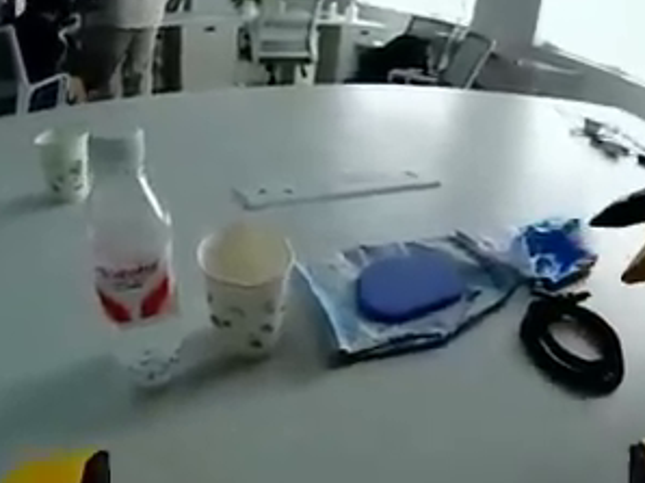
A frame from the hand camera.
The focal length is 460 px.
how long is the thing, the paper cup @ x=245, y=260
(A) 9.6 cm (B) 4.4 cm
A
Do you know how wide the paper cup @ x=245, y=260 is?
(A) 2.9 cm (B) 5.2 cm
B
Report the depth value at the paper cup @ x=245, y=260.
(A) 33.2 cm (B) 15.4 cm
A
